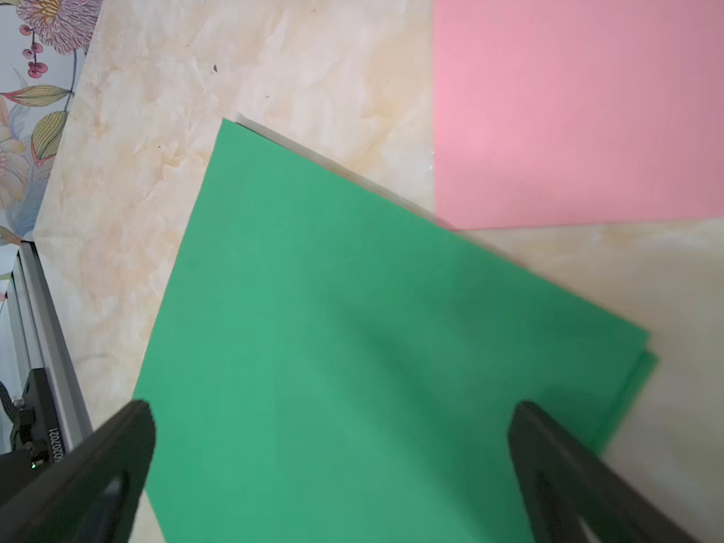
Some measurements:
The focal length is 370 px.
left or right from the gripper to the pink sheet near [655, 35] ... Right.
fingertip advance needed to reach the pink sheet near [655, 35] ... 3.8 cm.
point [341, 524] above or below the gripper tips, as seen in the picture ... Below.
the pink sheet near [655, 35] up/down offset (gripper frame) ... Up: 8.4 cm.
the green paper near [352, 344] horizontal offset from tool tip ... Right: 0.6 cm.
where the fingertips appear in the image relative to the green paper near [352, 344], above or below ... Below.
